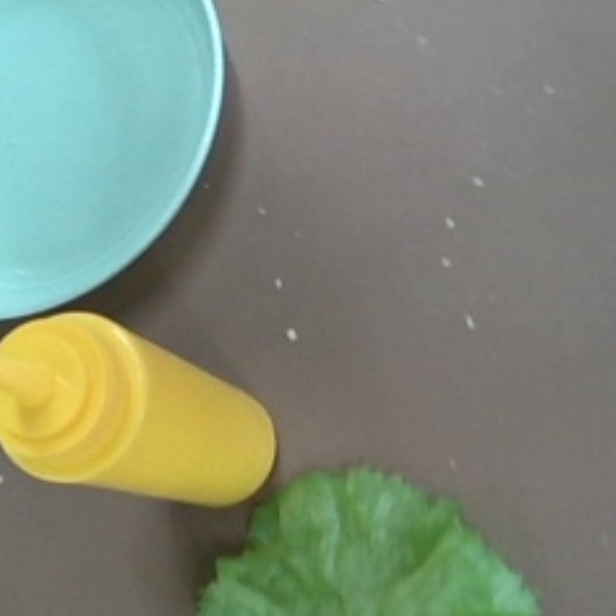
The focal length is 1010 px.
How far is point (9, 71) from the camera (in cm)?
47.8
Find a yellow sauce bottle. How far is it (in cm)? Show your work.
Location: (137, 413)
Endpoints: (47, 482), (52, 317)
Size in the image = √((52 − 47)² + (482 − 317)²) = 165 px
Real size ≈ 4.5 cm
Depth = focal length × real size / size in the image = 1010 × 4.5 / 165 = 27.5 cm
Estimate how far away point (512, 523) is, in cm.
36.8
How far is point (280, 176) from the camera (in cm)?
42.9
